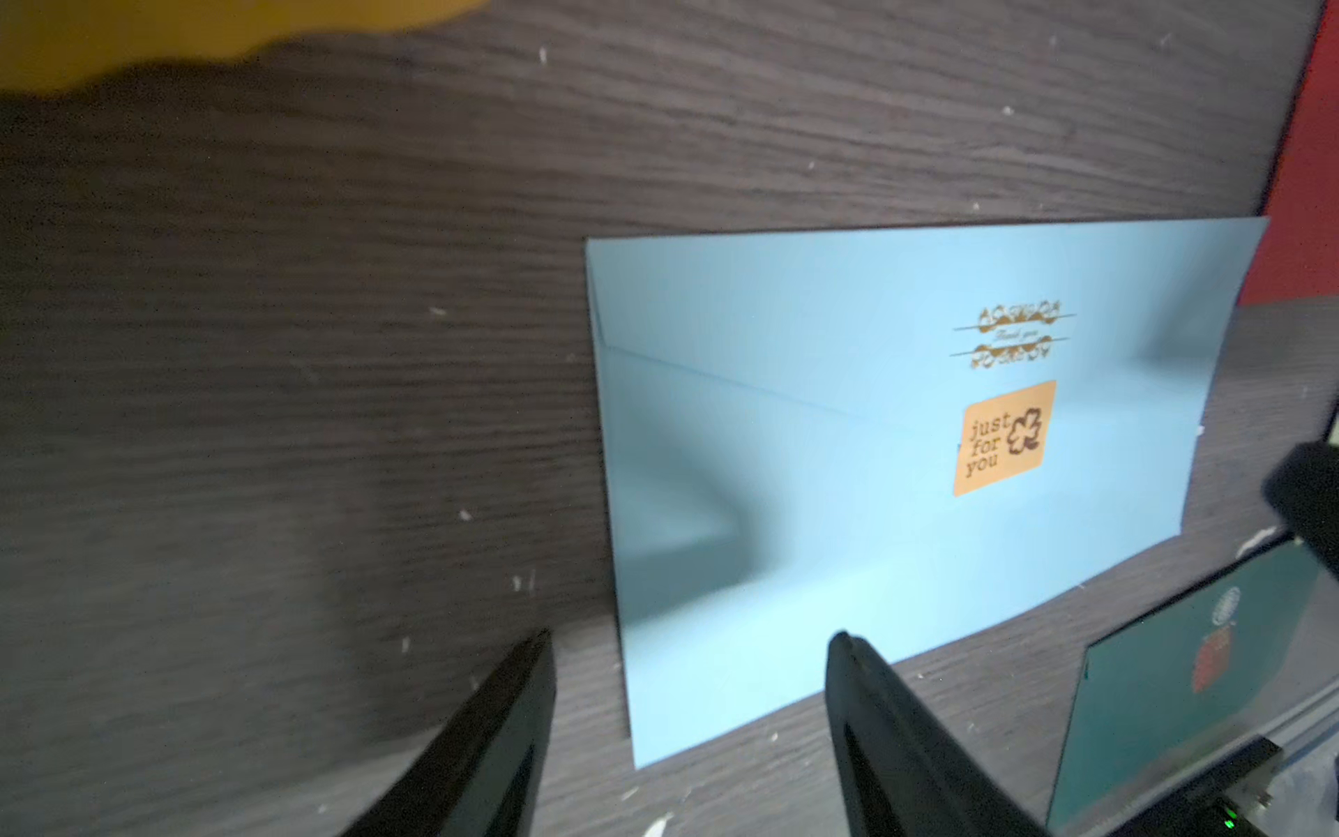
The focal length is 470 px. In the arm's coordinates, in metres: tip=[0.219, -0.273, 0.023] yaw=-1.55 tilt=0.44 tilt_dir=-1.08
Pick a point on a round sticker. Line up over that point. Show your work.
Round sticker: at (1224, 608)
Spot straight below the gripper: (661, 633)
Error right in the picture ≈ 0.291 m
Error up in the picture ≈ -0.078 m (measured parallel to the ground, though from here the point appears above the landing spot)
Picture right, in the arm's axes = (cos(yaw), sin(yaw)) = (cos(-1.55), sin(-1.55)) = (0.021, -1.000)
Picture up, in the arm's axes = (-sin(yaw), cos(yaw)) = (1.000, 0.021)
Move = error right × picture right + error up × picture up = 0.291 × (0.021, -1.000) + (-0.078) × (1.000, 0.021) = (-0.072, -0.293) m
New position = tip + move = (0.219, -0.273) + (-0.072, -0.293) = (0.147, -0.566) m
Length of the move = √((-0.072)² + (-0.293)²) = 0.302 m
Lined up already (within 0.02 m)? 0.302 ≥ 0.02, so no
